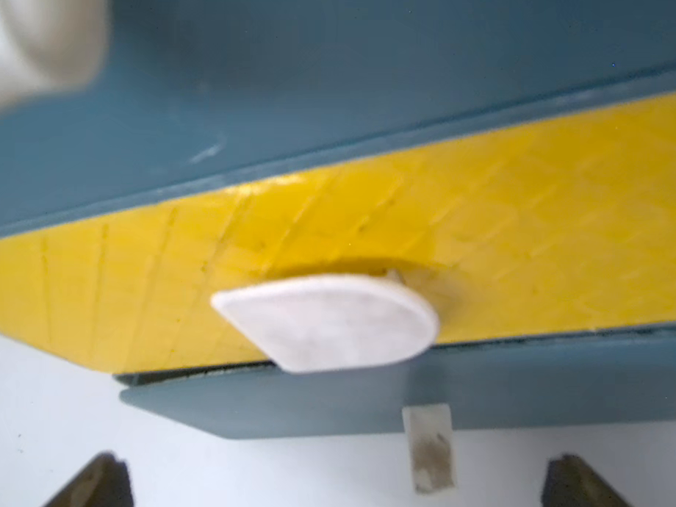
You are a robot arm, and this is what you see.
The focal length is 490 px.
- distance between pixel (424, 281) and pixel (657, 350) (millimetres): 62
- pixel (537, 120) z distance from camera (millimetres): 61
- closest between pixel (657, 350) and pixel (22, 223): pixel (22, 223)
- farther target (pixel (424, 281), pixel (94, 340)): pixel (94, 340)
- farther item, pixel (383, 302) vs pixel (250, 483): pixel (250, 483)
